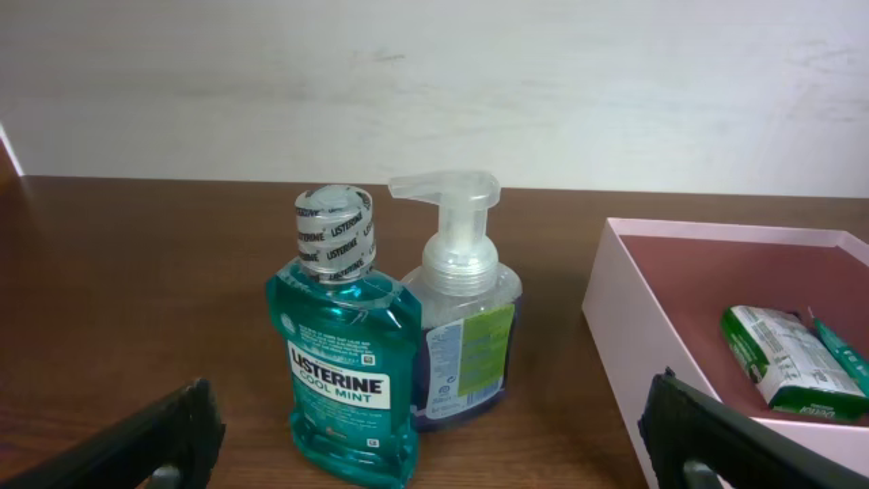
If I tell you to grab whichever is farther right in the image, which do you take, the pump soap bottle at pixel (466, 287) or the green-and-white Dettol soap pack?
the green-and-white Dettol soap pack
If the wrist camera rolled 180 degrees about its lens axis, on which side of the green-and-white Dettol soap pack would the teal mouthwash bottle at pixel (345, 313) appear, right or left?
right
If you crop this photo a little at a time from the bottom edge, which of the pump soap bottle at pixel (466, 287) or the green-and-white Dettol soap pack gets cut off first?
the green-and-white Dettol soap pack
